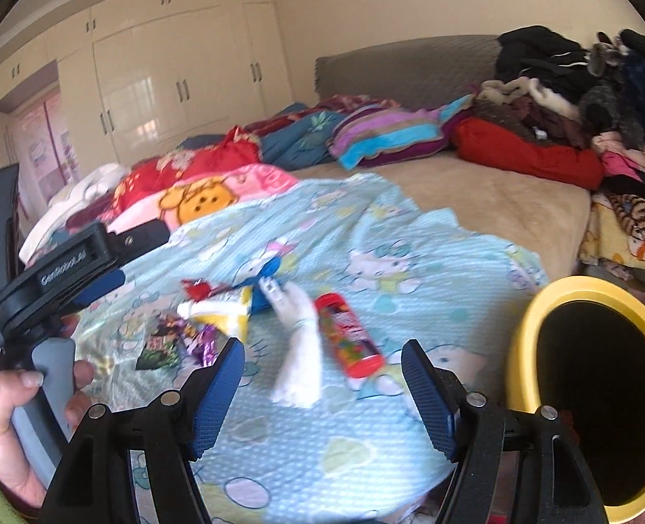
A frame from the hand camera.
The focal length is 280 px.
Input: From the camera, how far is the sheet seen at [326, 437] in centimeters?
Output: 17.9
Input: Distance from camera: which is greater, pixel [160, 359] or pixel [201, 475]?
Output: pixel [160, 359]
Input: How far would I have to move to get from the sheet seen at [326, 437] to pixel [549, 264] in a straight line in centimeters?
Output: 42.1
